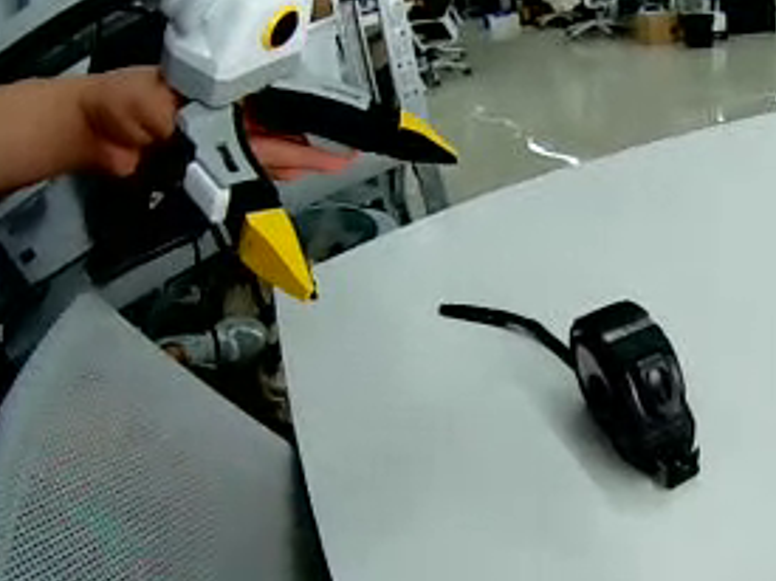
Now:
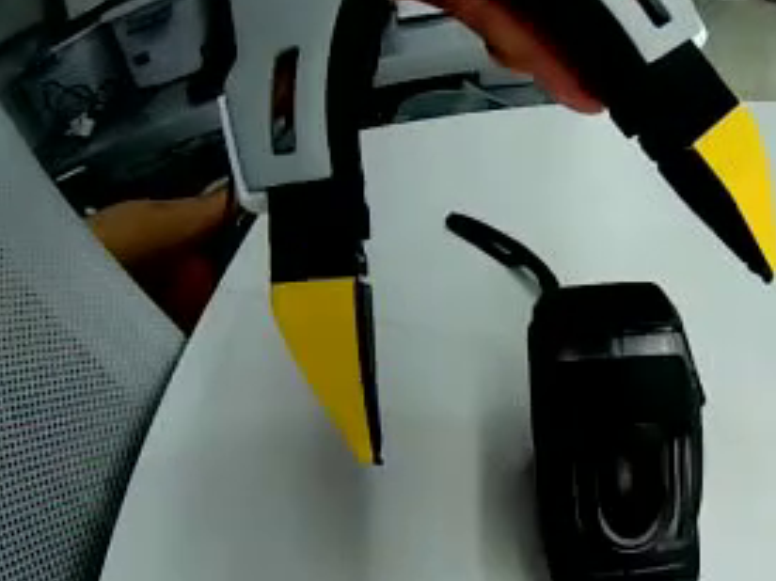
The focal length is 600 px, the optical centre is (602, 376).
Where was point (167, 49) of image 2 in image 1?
[51, 239]
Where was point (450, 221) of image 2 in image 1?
[443, 310]
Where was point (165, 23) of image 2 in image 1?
[42, 215]
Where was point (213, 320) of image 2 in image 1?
[309, 421]
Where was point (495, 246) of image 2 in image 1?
[483, 317]
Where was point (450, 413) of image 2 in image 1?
[519, 410]
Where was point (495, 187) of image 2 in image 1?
[455, 278]
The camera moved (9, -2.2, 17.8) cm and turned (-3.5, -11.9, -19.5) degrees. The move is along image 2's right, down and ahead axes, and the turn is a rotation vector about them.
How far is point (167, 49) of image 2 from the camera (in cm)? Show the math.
Same point in image 1: (51, 239)
Lens distortion: too large to triangulate
Depth ≈ 91.0 cm
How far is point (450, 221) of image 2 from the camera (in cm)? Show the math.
Same point in image 1: (443, 310)
Lens distortion: small
Without the rotation = (443, 310) rotated by (3.5, 11.9, 19.5) degrees = (604, 248)
Shift in x = 604 - 450 = 154 px
Pixels from centre = 604 - 602 = 2 px
Depth = (focal length * move right - pixels from centre * move ahead) / shift = (600 * 9 - 2 * 17.8) / 154 = (5400 - 35.6) / 154 = 5364.4 / 154 = 34.8 cm
